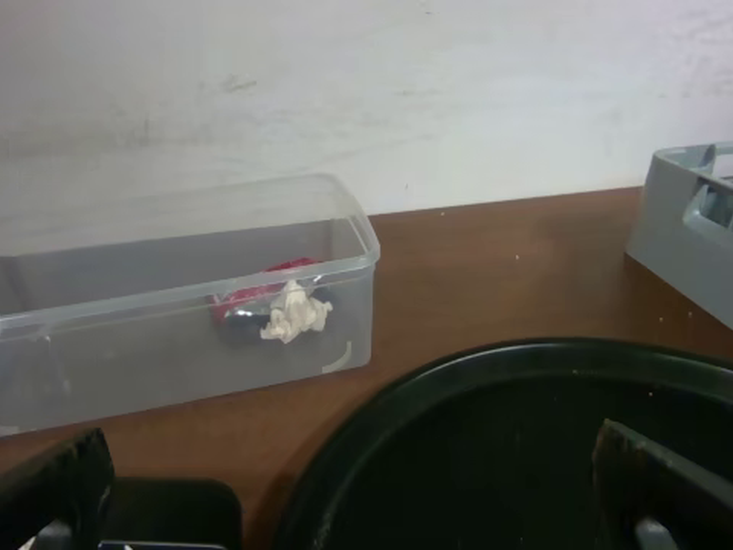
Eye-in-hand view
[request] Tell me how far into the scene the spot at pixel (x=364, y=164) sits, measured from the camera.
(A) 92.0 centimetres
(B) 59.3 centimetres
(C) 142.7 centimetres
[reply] (B) 59.3 centimetres
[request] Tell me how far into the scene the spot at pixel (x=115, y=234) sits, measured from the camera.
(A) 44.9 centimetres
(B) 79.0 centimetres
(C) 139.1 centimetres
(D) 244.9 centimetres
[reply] (A) 44.9 centimetres
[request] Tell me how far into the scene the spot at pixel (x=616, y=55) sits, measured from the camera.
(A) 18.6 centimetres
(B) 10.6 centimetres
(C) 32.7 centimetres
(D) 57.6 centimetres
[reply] (D) 57.6 centimetres
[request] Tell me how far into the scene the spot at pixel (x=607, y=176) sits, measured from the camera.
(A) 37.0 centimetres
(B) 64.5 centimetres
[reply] (B) 64.5 centimetres
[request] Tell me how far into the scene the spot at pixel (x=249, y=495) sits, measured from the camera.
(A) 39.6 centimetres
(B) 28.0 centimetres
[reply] (B) 28.0 centimetres
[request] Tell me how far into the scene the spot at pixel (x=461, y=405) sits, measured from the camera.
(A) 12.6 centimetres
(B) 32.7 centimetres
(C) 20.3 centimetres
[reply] (B) 32.7 centimetres
